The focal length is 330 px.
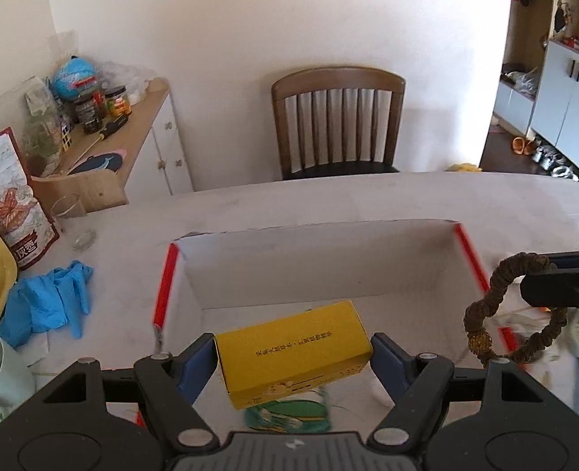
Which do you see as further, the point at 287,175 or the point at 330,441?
the point at 287,175

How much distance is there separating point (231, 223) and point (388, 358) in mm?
386

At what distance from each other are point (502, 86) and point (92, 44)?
117.68 inches

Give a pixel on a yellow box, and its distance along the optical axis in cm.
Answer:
[295, 352], 14.0 cm

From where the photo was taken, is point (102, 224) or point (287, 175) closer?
point (102, 224)

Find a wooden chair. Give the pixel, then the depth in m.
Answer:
(338, 122), 1.110 m

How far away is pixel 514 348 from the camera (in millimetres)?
203

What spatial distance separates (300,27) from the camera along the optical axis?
3.015 ft

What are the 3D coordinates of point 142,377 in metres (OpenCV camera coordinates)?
(-0.044, 0.041, 0.086)

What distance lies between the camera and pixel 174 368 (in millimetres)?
103

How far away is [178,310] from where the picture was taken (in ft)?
0.930

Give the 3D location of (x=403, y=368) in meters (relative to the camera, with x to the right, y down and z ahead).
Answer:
(0.040, 0.046, 0.106)

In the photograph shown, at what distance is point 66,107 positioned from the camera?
77.8 cm

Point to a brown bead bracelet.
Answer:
(514, 308)

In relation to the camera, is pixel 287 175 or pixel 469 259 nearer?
pixel 469 259

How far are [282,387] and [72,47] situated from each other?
1173mm

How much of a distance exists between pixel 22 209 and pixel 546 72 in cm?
295.7

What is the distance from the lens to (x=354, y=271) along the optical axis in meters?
0.340

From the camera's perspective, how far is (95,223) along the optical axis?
50.6 cm

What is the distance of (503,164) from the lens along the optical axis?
206.0 centimetres

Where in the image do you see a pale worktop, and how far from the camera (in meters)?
(342, 198), 0.509 meters

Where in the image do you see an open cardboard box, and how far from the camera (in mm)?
(324,269), 338 mm
